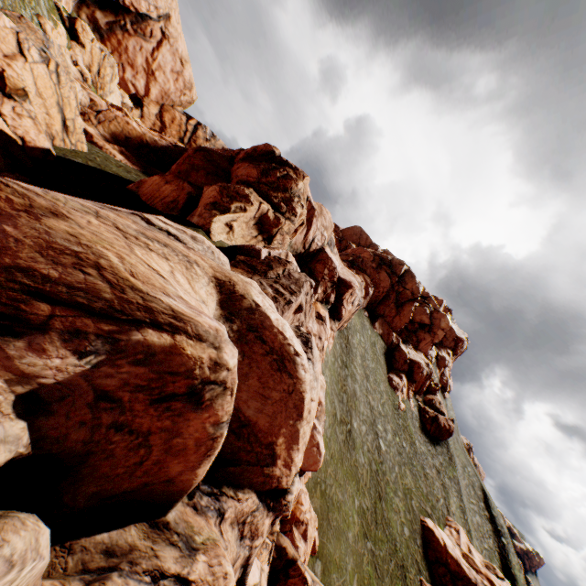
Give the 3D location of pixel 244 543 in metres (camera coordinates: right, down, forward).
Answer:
(-0.86, 4.47, 5.23)

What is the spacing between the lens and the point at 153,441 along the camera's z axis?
362cm

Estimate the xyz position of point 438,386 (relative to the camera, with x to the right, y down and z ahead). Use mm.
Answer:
(30090, 19459, 60750)

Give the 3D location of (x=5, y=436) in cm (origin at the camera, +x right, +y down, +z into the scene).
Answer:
(-247, 123, 251)

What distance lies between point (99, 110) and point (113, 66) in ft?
62.2

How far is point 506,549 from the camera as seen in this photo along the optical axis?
58125 mm

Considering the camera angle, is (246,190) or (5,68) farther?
(5,68)

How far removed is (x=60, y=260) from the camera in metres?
3.52

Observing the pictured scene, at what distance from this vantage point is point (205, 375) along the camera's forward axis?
3561 millimetres

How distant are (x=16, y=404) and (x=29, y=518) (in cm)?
105

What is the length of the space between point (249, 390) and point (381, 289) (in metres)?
47.7

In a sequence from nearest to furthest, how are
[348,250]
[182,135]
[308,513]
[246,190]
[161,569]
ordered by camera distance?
[161,569] < [246,190] < [308,513] < [348,250] < [182,135]

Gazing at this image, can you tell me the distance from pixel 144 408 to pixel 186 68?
7739cm

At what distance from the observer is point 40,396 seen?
280 centimetres

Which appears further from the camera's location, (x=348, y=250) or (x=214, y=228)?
(x=348, y=250)

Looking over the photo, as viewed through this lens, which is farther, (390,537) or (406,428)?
(406,428)

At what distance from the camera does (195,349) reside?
3.50 metres

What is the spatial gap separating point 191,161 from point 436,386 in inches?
2441

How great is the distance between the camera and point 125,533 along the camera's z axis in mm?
3834

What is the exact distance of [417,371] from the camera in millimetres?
53219

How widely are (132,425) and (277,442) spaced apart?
332 centimetres

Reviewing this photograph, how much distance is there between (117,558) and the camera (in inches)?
138

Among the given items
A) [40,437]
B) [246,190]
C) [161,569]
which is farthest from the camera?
[246,190]
